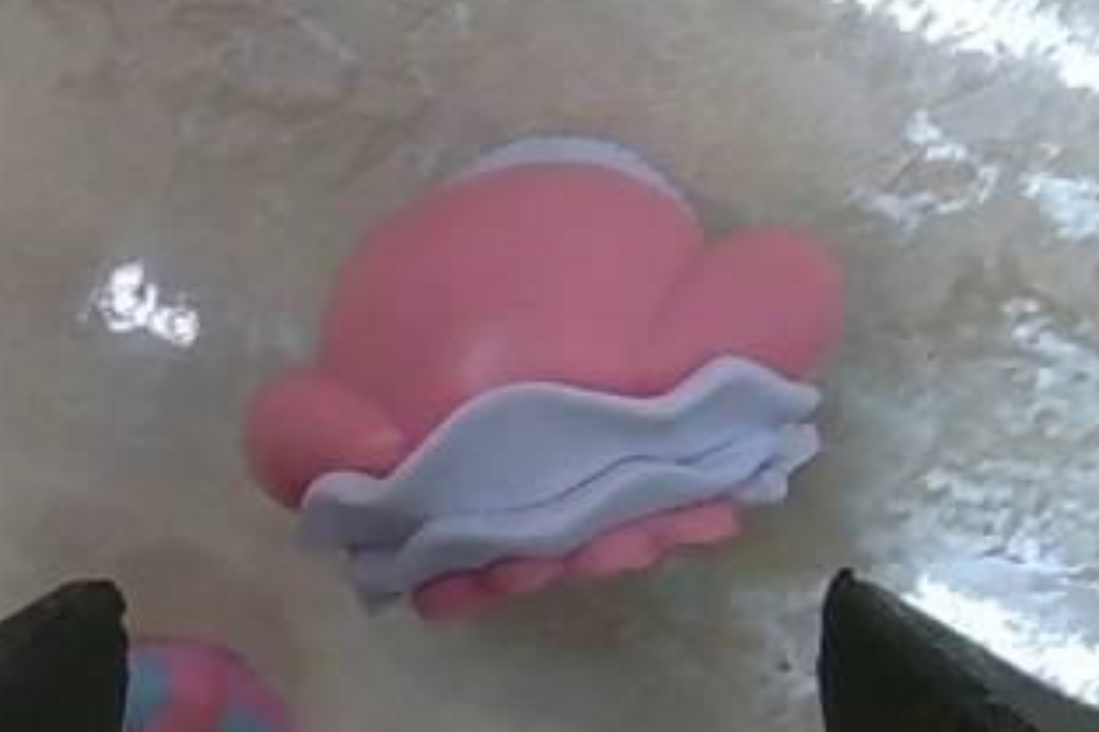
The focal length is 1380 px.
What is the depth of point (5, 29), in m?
0.170
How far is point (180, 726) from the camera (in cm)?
17.6
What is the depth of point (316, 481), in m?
0.132
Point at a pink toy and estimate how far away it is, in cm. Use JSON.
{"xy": [558, 387], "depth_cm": 11.8}
